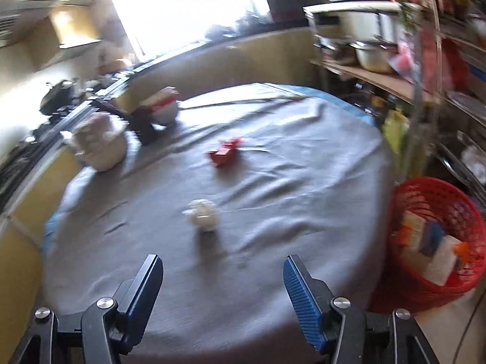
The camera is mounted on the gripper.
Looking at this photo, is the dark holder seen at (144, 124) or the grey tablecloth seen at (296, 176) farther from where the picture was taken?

the dark holder

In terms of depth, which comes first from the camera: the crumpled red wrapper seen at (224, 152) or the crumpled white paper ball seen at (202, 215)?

the crumpled white paper ball

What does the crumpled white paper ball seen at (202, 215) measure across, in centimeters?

about 4.0 centimeters

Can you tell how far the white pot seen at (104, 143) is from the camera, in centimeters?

about 55.7 centimeters

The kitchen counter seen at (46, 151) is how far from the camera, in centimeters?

about 64.2 centimeters

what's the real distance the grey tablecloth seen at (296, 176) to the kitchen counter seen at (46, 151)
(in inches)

about 32.9 inches

